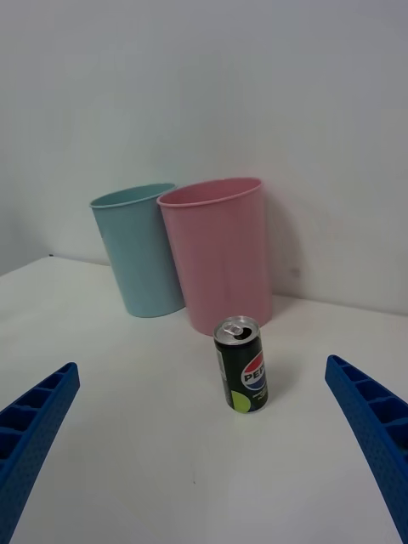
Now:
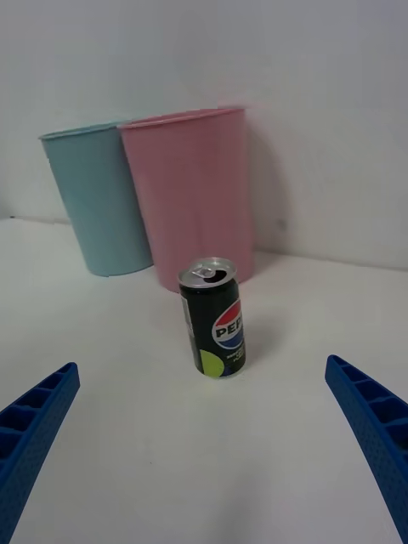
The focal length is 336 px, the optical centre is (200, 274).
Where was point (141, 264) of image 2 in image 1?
[174, 307]
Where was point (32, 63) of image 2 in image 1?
[77, 132]
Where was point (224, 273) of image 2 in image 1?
[250, 330]
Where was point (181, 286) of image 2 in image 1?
[216, 341]
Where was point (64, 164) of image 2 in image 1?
[111, 227]
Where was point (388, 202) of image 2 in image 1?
[386, 258]
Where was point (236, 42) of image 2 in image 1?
[253, 128]
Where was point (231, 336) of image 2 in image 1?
[256, 380]
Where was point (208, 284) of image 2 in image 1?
[238, 341]
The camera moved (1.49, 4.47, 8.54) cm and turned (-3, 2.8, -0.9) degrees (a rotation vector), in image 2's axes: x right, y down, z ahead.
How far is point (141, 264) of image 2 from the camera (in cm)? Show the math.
In image 1: (174, 307)
Lens distortion: small
Corrected for the turn = (174, 307) rotated by (3, -2.8, 0.9) degrees = (157, 289)
Parallax in y = 289 - 264 = 25 px
Pixels from centre = 289 - 274 = 15 px
Depth = (focal length × move down - pixels from centre × move ahead) / parallax = (336 × 4.47 - 15 × 8.54) / 25 = (1501.92 - 128.1) / 25 = 1373.82 / 25 = 55.0 cm
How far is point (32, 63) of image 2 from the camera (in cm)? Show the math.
In image 1: (77, 132)
Lens distortion: too large to triangulate
Estimated depth ≈ 65.7 cm
